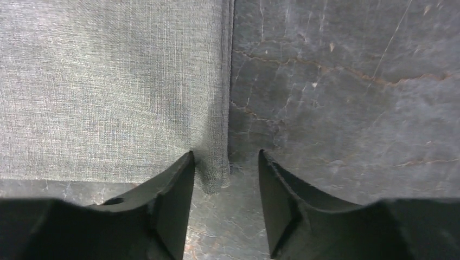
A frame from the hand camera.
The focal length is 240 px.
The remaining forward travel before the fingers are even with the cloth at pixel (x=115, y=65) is 38mm.
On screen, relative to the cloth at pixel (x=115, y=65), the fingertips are lower.
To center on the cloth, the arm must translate left.
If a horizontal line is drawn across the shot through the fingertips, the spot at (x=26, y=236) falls below it.
